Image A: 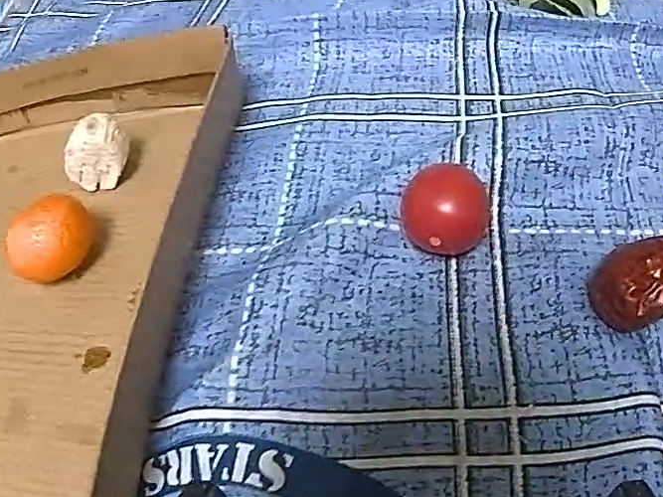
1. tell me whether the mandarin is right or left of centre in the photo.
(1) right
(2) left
2
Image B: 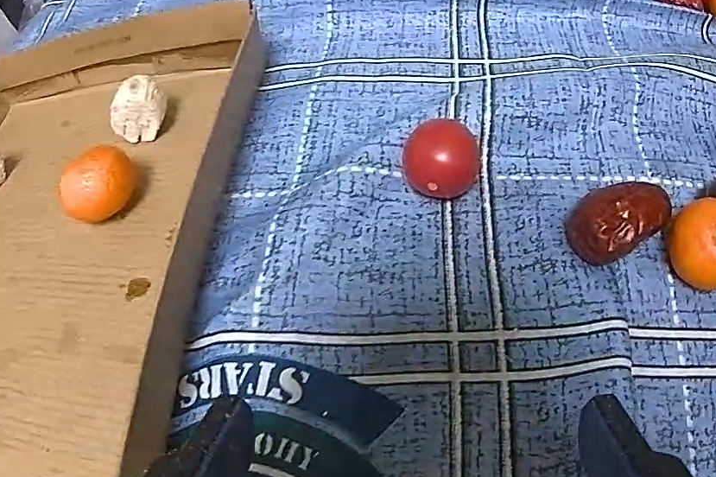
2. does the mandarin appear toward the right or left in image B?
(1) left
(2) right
1
